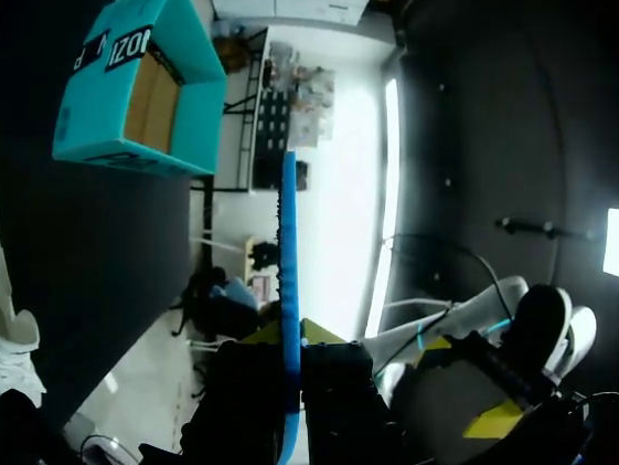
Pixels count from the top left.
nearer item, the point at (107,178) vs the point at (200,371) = The point at (107,178).
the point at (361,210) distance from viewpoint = 3.25 m.
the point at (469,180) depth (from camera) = 2.34 m.
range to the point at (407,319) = 3.18 m.
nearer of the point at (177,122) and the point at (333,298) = The point at (177,122).
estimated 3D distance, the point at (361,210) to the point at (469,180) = 1.58 m.
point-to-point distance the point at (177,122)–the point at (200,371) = 3.37 m.
